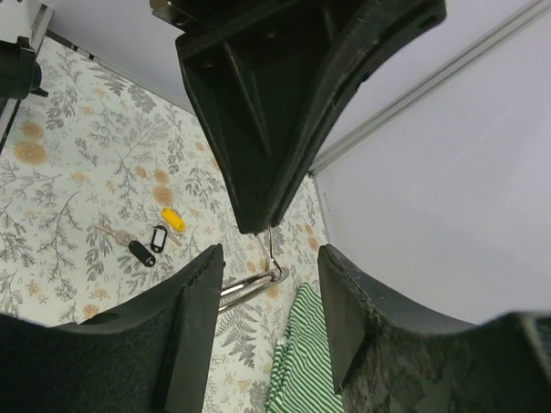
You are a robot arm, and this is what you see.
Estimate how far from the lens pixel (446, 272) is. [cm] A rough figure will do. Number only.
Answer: 72
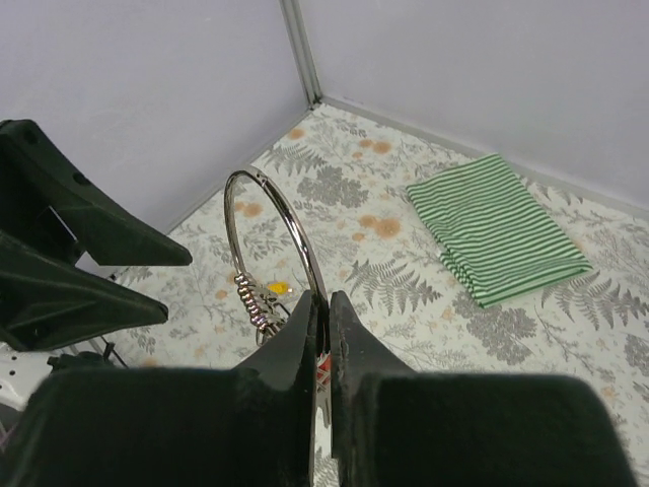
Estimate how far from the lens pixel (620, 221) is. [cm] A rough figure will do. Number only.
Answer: 64
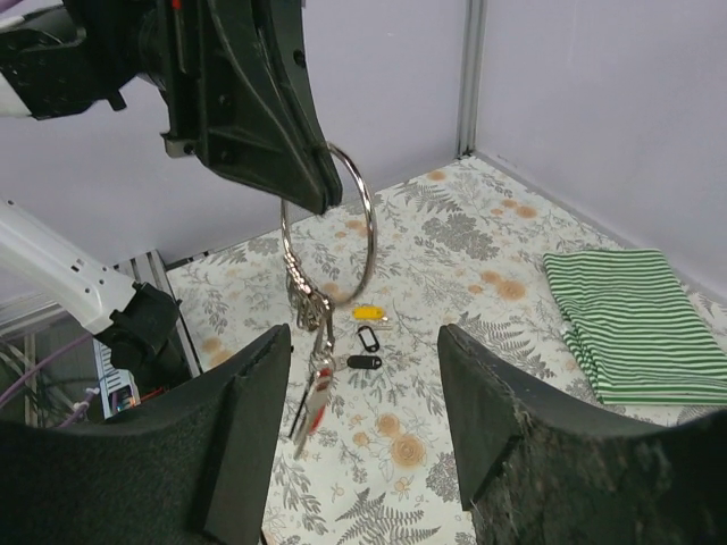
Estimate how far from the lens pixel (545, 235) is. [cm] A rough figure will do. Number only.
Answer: 80
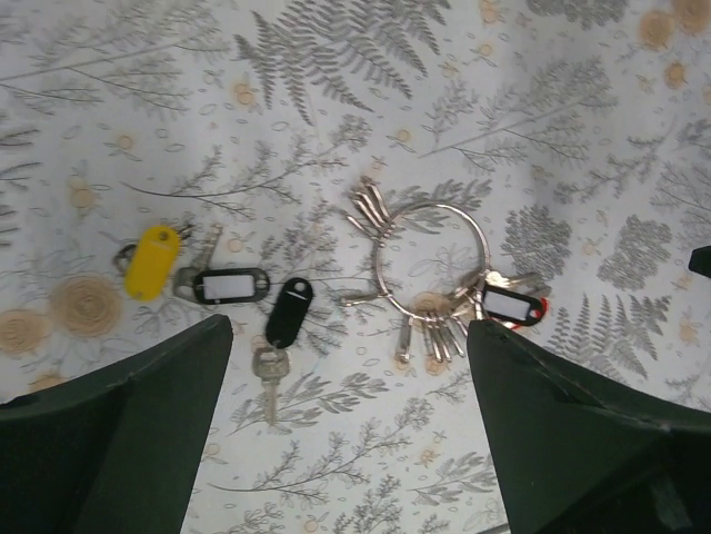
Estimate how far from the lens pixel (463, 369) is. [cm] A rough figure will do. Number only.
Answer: 32
